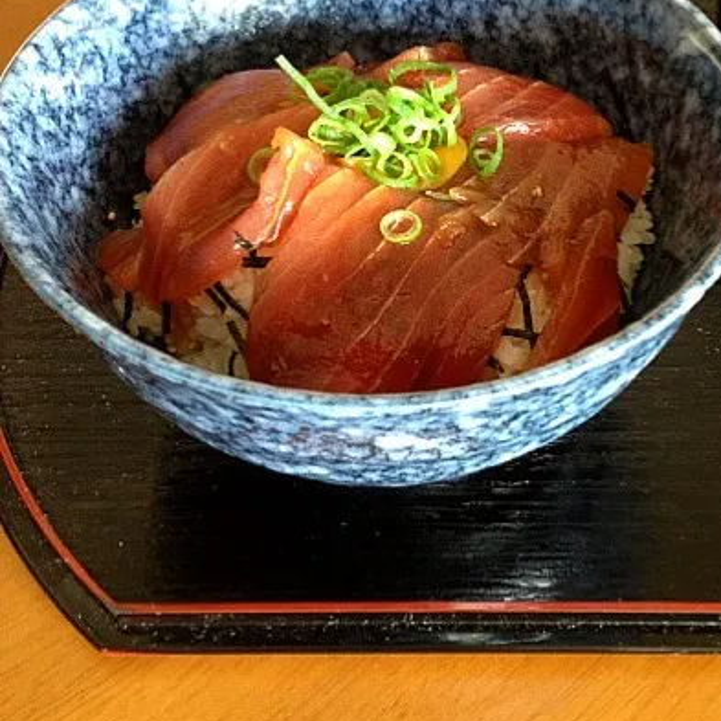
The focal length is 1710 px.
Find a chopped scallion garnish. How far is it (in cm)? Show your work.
Location: (395, 123)
Opposite edges: (277, 65), (499, 158)
Apparent size = √((499 − 277)² + (158 − 65)²) = 241 px
True size ≈ 5.0 cm
Depth = focal length × true size ÷ apparent size = 1710 × 5.0 ÷ 241 = 35.5 cm
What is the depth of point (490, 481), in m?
0.34
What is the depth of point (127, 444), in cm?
34.4
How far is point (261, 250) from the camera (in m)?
0.35
